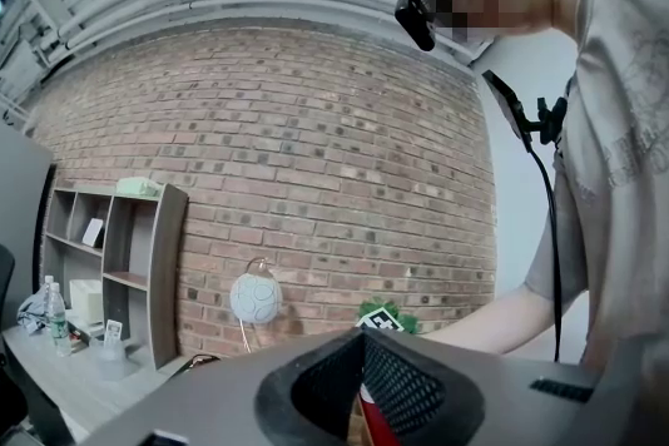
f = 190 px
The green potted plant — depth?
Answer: 59.4 cm
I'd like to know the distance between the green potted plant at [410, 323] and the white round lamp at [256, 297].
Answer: 48.2 cm
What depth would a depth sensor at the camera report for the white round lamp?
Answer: 39.3 cm
